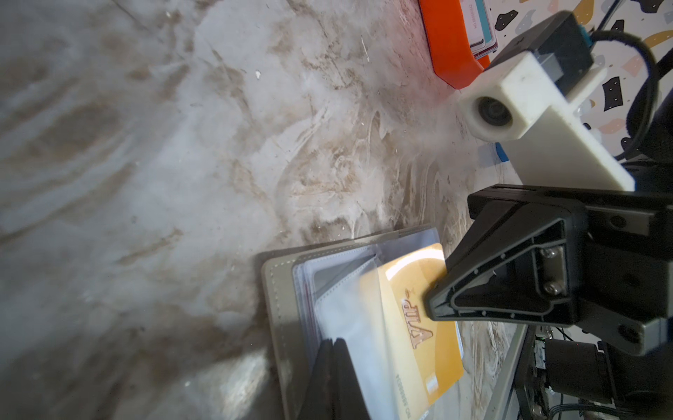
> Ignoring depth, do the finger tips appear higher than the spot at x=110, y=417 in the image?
Yes.
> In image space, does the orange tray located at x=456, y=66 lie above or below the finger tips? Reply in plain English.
In the frame, the orange tray located at x=456, y=66 is above the finger tips.
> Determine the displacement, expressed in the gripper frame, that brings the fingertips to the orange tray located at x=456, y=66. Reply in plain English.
Approximately 145 mm to the right, 114 mm up and 250 mm forward.
